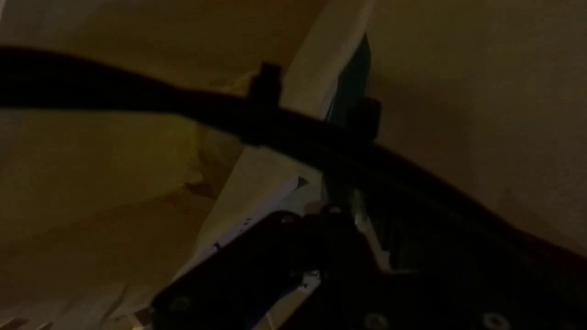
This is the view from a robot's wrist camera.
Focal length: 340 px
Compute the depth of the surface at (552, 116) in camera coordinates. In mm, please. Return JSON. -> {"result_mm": 469}
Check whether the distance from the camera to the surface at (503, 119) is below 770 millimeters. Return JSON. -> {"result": true}
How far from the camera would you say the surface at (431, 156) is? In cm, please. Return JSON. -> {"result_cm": 50.0}
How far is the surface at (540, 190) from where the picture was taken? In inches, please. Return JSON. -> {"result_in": 19.1}
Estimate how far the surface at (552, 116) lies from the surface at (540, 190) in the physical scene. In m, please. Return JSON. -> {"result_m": 0.105}
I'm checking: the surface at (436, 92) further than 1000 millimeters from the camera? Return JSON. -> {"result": false}
